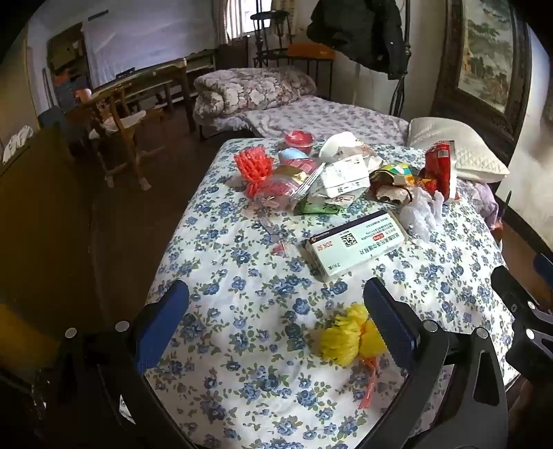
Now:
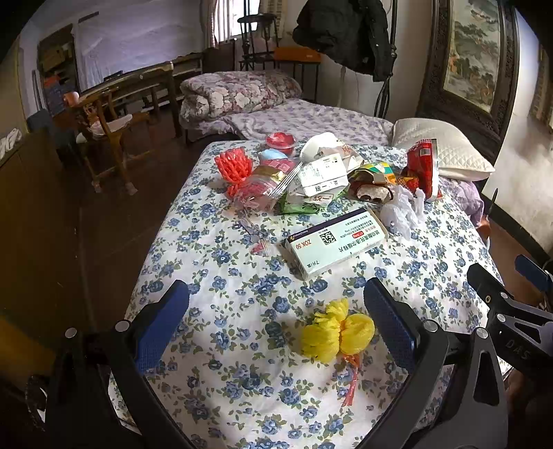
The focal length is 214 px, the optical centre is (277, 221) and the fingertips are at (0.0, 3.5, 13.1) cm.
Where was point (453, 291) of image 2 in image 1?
[468, 296]
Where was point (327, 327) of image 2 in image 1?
[347, 331]
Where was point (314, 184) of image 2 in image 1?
[336, 185]
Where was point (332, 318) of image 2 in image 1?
[352, 321]
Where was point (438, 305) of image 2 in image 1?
[453, 309]
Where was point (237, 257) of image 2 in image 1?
[257, 258]
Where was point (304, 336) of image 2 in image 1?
[324, 339]
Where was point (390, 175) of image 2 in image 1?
[408, 176]
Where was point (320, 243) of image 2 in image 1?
[342, 245]
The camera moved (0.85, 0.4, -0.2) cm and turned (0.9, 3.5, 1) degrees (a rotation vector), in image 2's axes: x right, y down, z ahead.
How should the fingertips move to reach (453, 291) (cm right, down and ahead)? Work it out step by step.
Same point in image 1: (468, 296)
Lens distortion: too large to triangulate
Depth by eye ~ 17.5 cm
Right of the camera ~ 20.6 cm
Down from the camera ~ 8.2 cm
Offset = (right, down, depth) - fingertips = (20.6, 8.2, 17.5) - (0.0, 3.5, 13.1) = (20.6, 4.7, 4.4) cm
Between the fingers? no
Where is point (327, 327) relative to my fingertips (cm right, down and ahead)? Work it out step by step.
Same point in image 1: (347, 331)
Lens distortion: too large to triangulate
Depth by eye ~ 13.6 cm
Right of the camera ~ 3.6 cm
Down from the camera ~ 7.6 cm
Offset = (right, down, depth) - fingertips = (3.6, 7.6, 13.6) - (0.0, 3.5, 13.1) = (3.6, 4.1, 0.5) cm
Between the fingers? no
